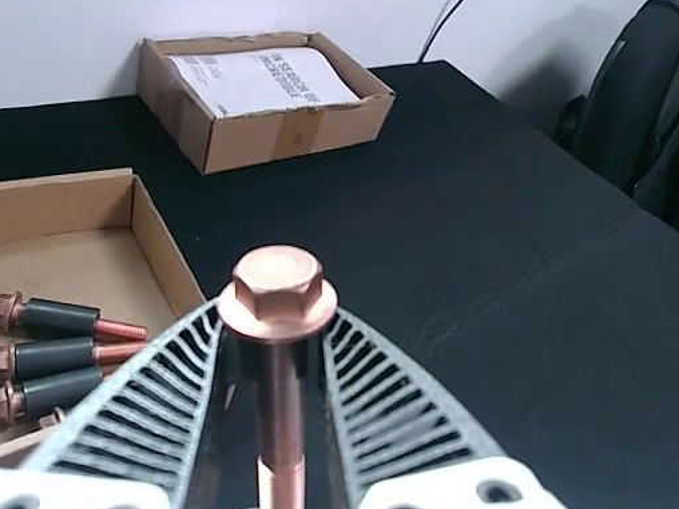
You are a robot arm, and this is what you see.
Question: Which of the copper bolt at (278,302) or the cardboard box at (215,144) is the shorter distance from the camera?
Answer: Looking at the copper bolt at (278,302) and the cardboard box at (215,144), what sits nearer the lens is the copper bolt.

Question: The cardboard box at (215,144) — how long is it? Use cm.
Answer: From one end to the other, the cardboard box at (215,144) is roughly 22.1 centimeters.

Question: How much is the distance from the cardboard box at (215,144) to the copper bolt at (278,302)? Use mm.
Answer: The direct distance between the cardboard box at (215,144) and the copper bolt at (278,302) works out to 368 millimeters.

